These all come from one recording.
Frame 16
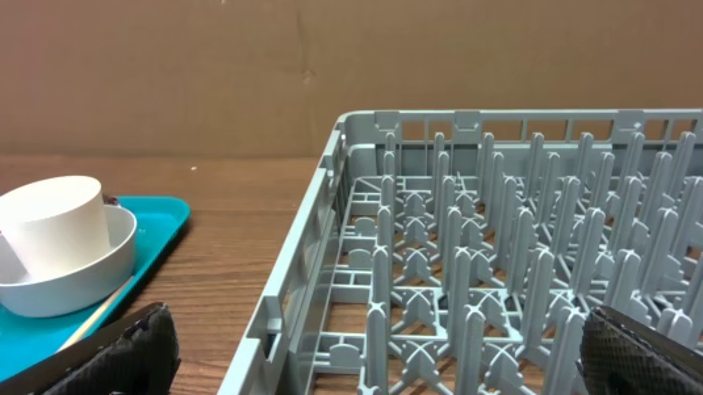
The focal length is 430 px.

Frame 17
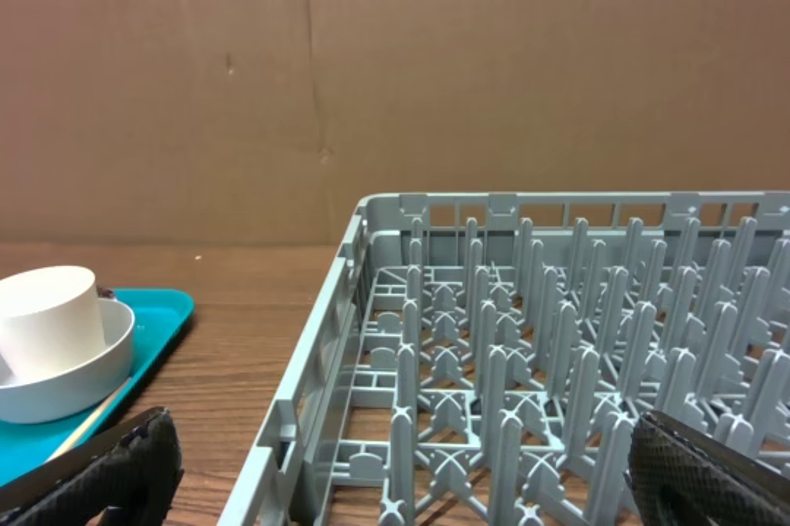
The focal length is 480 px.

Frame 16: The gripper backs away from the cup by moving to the right.
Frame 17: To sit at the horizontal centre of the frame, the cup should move right.
